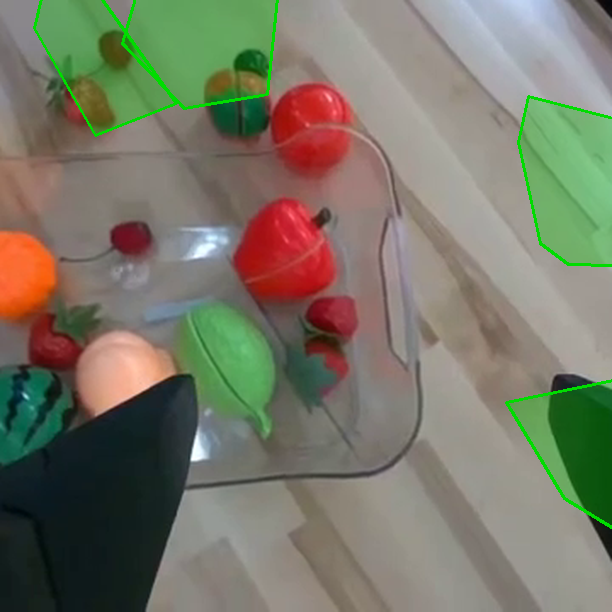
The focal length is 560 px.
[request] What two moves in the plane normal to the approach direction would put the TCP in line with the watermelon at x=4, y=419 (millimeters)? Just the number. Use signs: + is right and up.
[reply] [-171, -89]
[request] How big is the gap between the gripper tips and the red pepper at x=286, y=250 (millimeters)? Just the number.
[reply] 209
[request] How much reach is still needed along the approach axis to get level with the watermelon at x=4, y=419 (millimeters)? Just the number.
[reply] 133
